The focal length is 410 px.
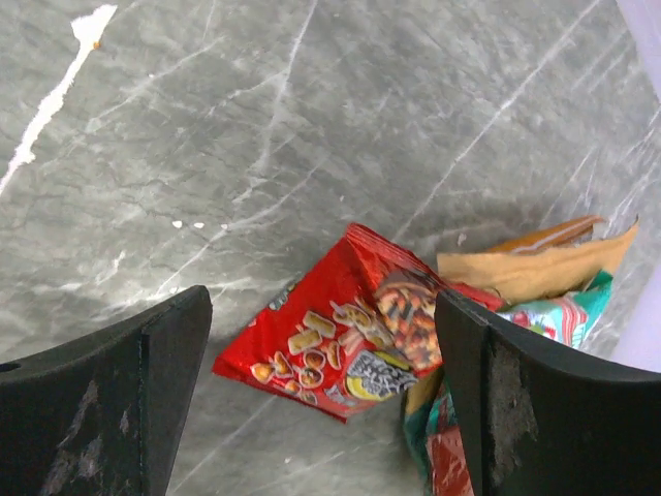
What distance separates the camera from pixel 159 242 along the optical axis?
20.5 centimetres

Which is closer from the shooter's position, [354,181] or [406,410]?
[354,181]

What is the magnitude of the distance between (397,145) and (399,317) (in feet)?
0.39

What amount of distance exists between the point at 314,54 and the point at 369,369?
177mm

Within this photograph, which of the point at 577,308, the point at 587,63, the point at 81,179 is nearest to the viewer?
the point at 81,179

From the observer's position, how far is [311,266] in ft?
0.83

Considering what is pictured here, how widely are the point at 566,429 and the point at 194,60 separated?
0.20 metres

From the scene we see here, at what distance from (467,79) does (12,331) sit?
0.987 feet

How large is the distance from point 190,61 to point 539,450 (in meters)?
0.20

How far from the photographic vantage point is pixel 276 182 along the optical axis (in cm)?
22.9

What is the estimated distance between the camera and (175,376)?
0.378ft

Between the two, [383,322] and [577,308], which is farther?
[577,308]

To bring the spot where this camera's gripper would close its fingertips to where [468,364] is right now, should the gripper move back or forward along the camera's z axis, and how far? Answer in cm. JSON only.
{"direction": "back", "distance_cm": 3.9}

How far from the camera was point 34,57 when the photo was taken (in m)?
0.16

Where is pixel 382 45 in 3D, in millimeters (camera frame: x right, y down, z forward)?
(27, -120, 243)

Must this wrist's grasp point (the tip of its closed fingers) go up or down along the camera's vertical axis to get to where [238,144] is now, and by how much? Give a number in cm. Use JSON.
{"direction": "up", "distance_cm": 7.0}

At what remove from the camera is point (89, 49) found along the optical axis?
172 millimetres

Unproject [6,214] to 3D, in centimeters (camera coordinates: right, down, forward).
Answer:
(-14.1, -1.3, 17.1)

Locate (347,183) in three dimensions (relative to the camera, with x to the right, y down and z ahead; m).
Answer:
(0.006, -0.038, 0.252)

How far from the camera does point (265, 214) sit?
0.754 ft

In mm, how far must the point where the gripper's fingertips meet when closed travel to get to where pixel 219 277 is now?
98

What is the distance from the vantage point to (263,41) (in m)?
0.21

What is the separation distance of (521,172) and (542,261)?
9.7cm

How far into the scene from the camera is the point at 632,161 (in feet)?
1.39

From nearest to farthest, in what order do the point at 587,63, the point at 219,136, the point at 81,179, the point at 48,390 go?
the point at 48,390, the point at 81,179, the point at 219,136, the point at 587,63

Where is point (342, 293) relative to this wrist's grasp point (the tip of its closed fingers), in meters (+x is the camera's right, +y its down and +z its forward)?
(0.005, 0.008, 0.062)

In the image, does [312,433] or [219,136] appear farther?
[312,433]
